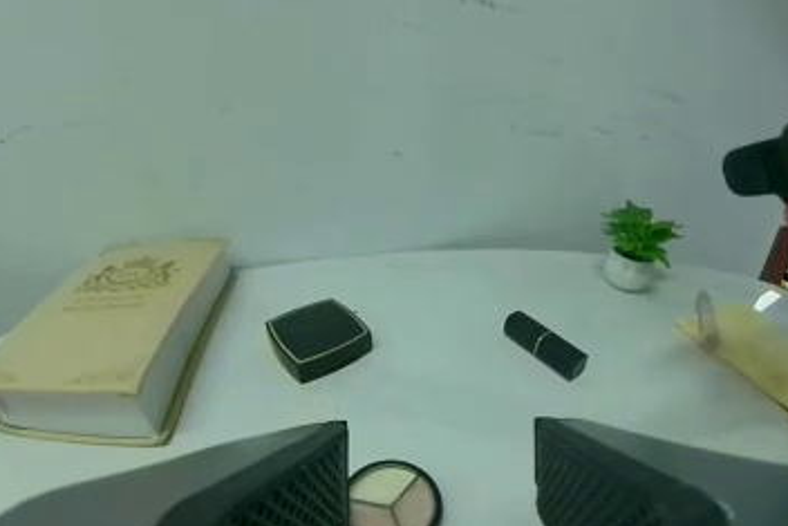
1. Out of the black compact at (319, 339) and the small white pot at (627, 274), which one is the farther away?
the small white pot
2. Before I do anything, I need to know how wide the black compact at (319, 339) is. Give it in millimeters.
68 mm
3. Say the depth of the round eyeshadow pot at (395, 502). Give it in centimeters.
14.1 cm
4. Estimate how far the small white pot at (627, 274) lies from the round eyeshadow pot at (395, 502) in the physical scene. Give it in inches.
13.6 in
